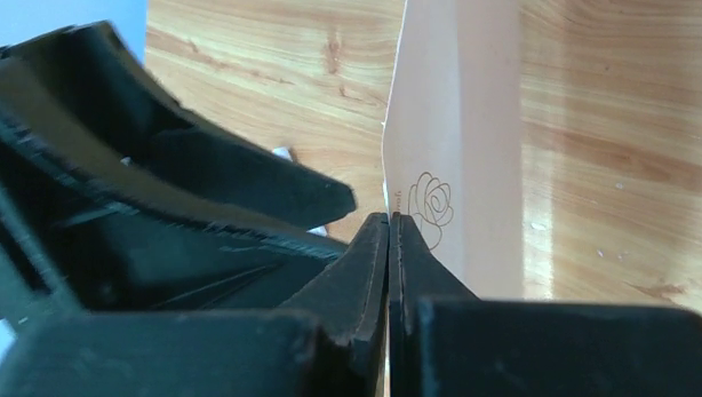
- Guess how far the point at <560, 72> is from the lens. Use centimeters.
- ~27 centimeters.
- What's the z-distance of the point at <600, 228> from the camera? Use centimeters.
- ~27 centimeters.
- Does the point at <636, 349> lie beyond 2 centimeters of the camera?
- Yep.
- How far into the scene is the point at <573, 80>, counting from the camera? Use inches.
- ~11 inches.
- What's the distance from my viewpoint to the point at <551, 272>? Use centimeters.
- ~29 centimeters.
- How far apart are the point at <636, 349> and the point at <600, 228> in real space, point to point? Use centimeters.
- ~27 centimeters.
